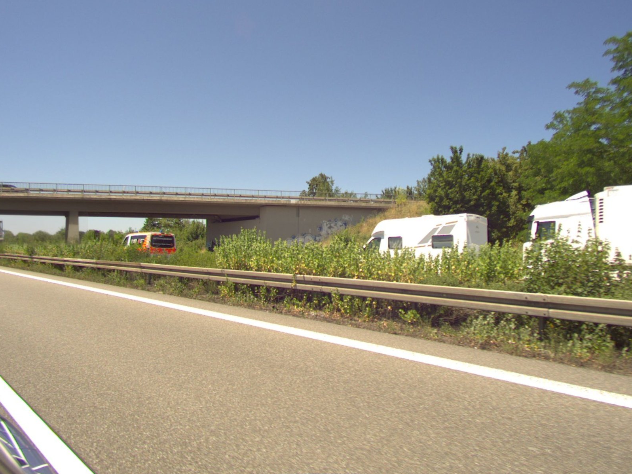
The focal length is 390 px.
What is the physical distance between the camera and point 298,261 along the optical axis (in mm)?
8190

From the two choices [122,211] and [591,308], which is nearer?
[591,308]

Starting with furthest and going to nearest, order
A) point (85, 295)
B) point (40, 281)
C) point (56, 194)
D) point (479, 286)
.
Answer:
1. point (56, 194)
2. point (40, 281)
3. point (85, 295)
4. point (479, 286)

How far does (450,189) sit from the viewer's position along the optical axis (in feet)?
117

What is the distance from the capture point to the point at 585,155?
26.1m

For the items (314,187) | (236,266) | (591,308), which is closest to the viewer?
(591,308)

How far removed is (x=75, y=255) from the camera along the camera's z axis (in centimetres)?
1877

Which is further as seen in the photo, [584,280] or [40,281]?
[40,281]

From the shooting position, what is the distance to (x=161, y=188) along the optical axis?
41.1 metres

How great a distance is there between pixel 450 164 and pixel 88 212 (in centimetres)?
3695

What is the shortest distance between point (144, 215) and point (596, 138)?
148ft

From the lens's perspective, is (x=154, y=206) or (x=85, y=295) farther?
(x=154, y=206)

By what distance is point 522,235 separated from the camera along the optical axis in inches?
527

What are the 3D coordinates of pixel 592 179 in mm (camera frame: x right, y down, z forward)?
(16489, -3346, 23316)

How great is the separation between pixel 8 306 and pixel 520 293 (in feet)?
35.4

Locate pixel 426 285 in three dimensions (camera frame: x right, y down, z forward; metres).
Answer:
(2.02, 0.85, 7.19)

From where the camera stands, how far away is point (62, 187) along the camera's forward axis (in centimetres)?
3984

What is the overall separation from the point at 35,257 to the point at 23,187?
23.1m

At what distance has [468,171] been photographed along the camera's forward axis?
3701 cm

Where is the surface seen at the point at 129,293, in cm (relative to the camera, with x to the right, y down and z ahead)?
(-539, 159, 1150)

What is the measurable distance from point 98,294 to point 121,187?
33.1 m

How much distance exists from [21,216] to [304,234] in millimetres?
32883

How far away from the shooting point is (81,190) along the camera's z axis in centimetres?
4026
